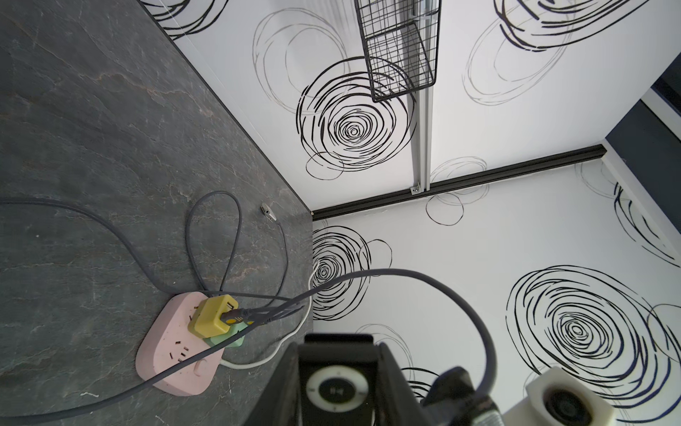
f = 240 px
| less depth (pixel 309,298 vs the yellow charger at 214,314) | The yellow charger at 214,314 |
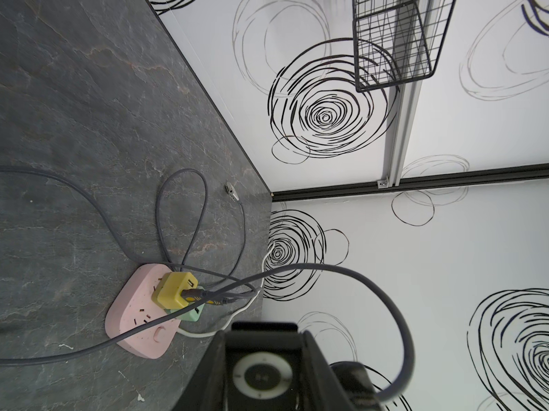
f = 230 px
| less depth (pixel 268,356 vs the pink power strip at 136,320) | Pixel 268,356 |
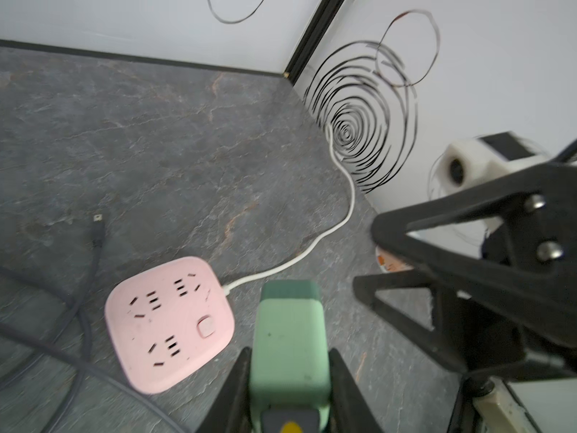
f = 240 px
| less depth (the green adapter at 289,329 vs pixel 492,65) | The green adapter at 289,329 |
